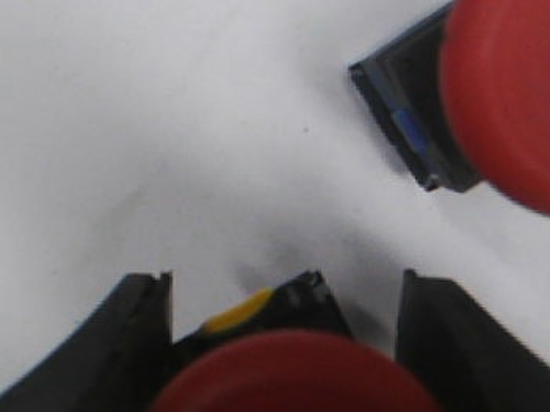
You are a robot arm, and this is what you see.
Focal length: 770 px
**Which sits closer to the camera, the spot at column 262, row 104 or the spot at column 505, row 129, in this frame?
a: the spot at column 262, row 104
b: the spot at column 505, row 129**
b

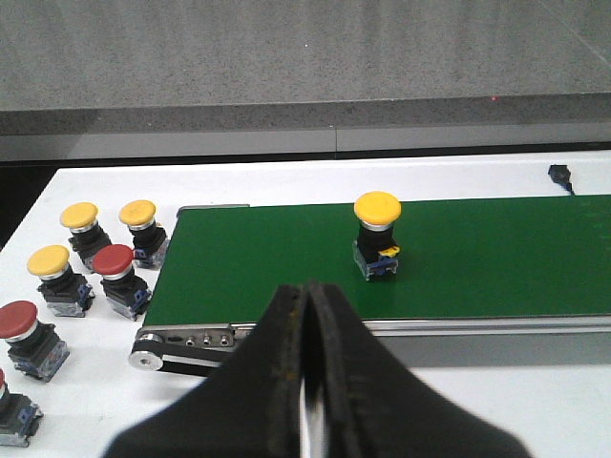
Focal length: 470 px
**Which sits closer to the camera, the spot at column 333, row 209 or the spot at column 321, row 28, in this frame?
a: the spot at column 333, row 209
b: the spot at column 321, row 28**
a

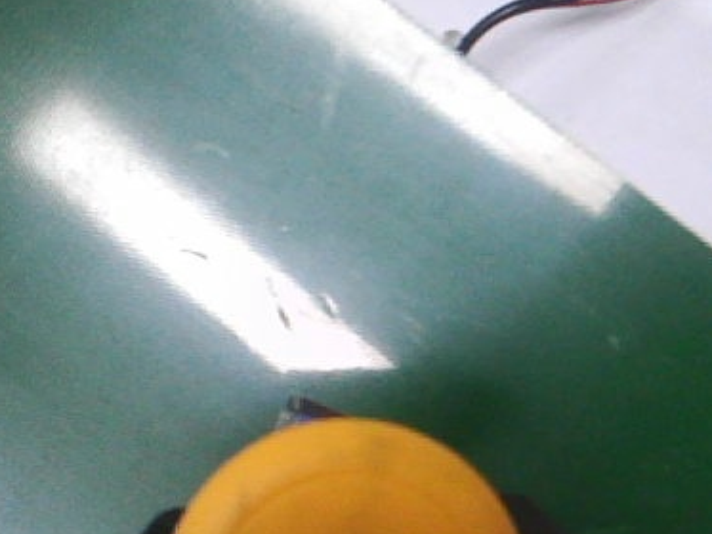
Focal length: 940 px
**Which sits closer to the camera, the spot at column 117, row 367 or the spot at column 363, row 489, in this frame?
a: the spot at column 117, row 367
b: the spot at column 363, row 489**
b

